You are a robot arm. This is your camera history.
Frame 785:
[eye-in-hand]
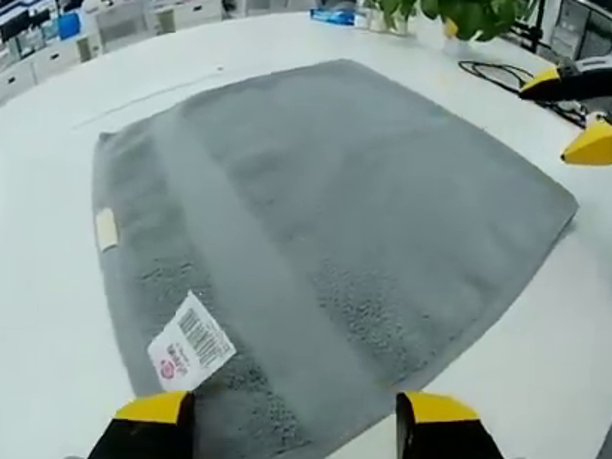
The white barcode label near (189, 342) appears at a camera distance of 131 millimetres.
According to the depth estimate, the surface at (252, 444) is 109 millimetres from the camera.
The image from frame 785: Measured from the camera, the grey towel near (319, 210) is 205 millimetres away.
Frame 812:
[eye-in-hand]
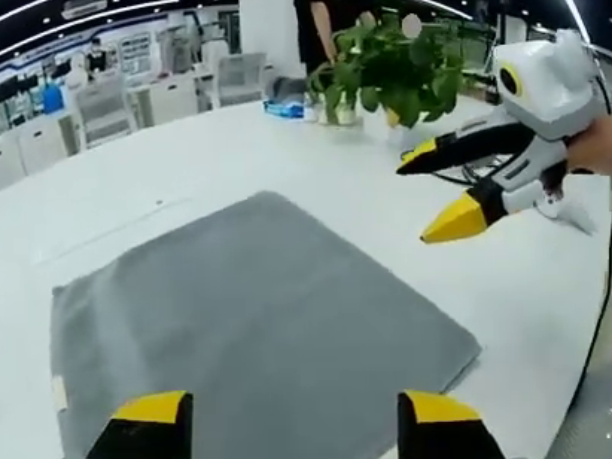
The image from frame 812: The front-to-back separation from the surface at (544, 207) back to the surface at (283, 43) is 2403 millimetres.
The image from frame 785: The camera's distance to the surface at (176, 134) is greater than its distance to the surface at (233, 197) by 67 millimetres.
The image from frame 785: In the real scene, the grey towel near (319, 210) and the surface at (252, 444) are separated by 144 millimetres, point to point.
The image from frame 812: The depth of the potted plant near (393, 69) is 587 millimetres.
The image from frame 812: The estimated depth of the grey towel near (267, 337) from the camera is 271 millimetres.
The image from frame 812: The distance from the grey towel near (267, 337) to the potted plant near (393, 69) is 582 millimetres.
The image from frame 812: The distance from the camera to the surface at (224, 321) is 285 millimetres.
